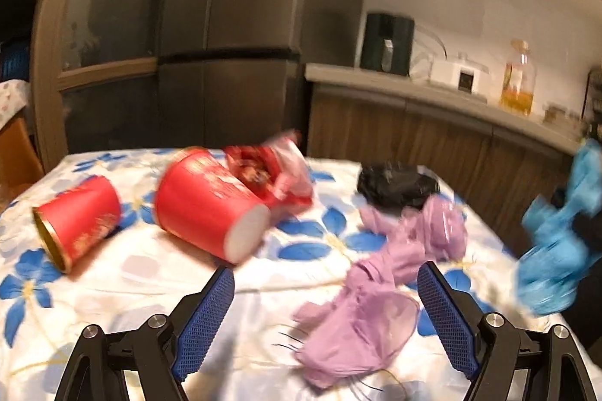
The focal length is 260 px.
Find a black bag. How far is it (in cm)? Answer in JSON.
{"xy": [394, 183], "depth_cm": 29.7}
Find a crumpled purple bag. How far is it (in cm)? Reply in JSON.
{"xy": [373, 304], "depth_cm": 14.1}
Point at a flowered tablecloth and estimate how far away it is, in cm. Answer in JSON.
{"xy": [127, 282], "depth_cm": 14.9}
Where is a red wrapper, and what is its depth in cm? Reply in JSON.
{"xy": [269, 175], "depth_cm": 24.1}
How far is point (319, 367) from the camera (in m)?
0.109
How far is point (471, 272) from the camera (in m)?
0.225
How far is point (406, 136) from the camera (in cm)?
79.6
